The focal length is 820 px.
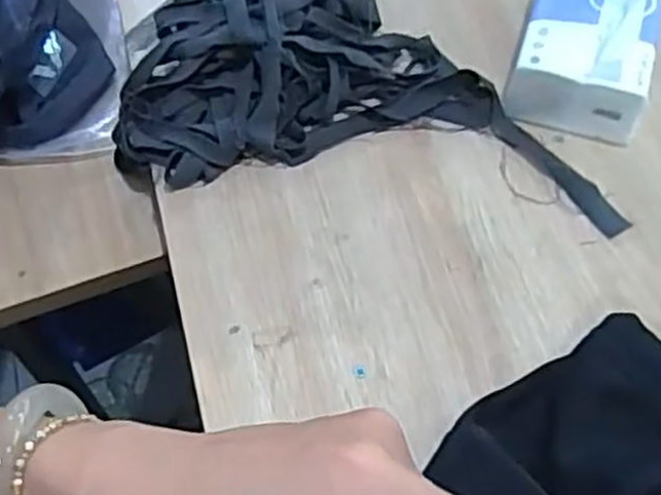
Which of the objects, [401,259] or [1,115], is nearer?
[401,259]

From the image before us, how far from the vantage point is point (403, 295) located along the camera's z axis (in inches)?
20.52

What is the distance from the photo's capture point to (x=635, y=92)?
0.540m

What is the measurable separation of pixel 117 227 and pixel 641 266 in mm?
360

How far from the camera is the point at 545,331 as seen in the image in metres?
0.509

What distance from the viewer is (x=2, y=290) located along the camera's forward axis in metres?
0.565

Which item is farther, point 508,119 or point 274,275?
point 508,119

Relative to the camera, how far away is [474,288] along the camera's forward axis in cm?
52.3

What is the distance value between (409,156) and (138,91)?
0.197m

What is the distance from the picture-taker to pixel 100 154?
0.620 metres

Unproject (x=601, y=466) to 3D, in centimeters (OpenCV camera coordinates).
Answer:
(13.7, 11.2, 42.8)

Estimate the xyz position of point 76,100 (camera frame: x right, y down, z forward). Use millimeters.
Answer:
(-204, -118, 641)

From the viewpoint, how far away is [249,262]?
0.532 metres

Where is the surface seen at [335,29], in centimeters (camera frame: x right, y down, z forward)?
(0.2, -15.2, 57.3)

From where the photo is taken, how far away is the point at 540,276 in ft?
1.738

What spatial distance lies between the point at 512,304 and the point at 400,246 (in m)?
0.079

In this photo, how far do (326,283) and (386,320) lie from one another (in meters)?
0.045

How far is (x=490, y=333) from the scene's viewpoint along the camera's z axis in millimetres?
508

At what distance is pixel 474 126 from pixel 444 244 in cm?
10.1

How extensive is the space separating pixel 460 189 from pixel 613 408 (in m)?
0.178
